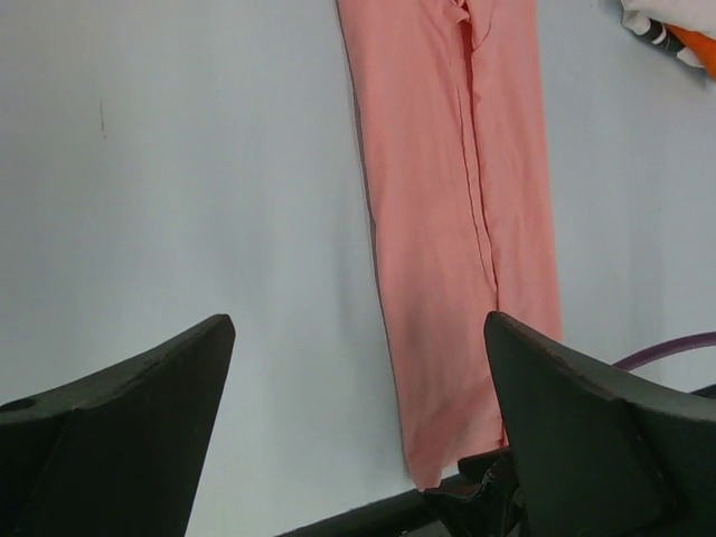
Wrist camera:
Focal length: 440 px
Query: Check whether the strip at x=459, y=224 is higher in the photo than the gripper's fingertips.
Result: Yep
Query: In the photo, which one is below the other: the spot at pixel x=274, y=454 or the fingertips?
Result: The spot at pixel x=274, y=454
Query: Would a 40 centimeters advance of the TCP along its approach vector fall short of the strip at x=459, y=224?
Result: Nope
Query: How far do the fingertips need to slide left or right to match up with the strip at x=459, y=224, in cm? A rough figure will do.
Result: Right: 9 centimeters
